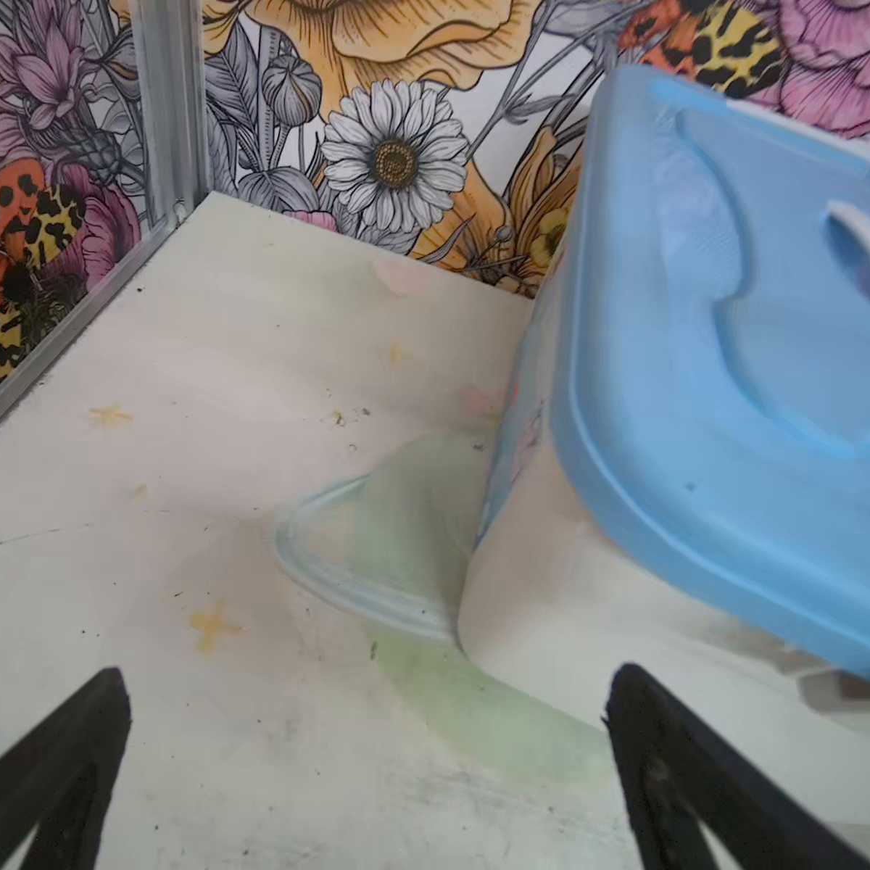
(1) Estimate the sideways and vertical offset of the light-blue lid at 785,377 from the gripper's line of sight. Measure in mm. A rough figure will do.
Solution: Along its own axes, the gripper should go toward the light-blue lid at 785,377 by 110 mm to the right and 39 mm up.
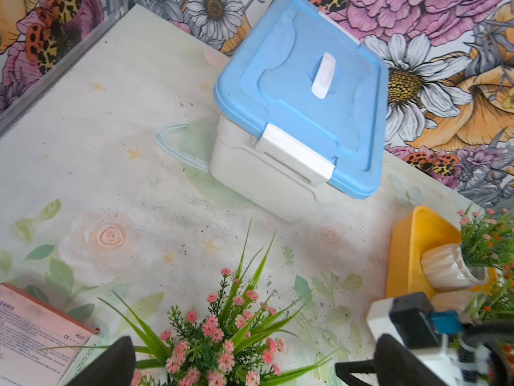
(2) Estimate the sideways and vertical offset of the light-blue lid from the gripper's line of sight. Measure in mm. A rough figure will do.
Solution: Along its own axes, the gripper should go toward the light-blue lid by 52 mm to the right and 55 mm up.
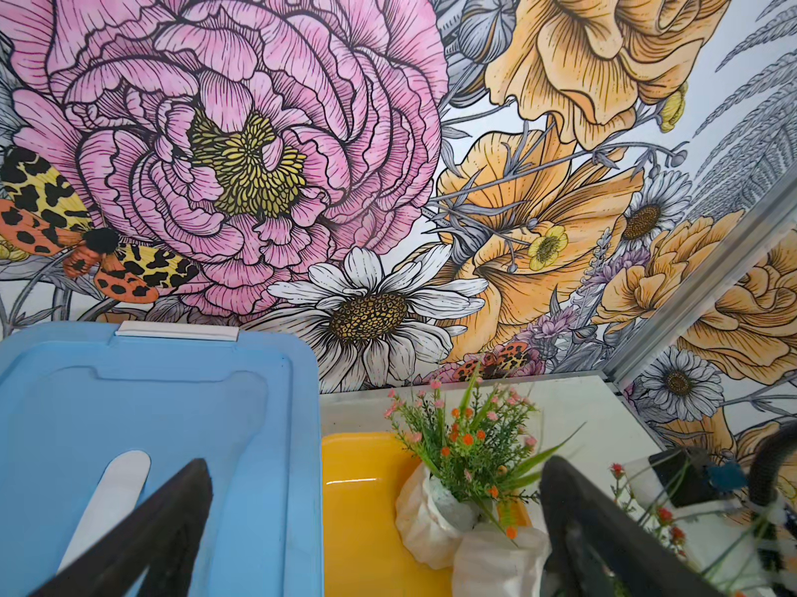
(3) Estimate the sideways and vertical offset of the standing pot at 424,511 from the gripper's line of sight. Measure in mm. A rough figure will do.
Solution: Along its own axes, the gripper should go toward the standing pot at 424,511 by 46 mm to the right and 261 mm down.
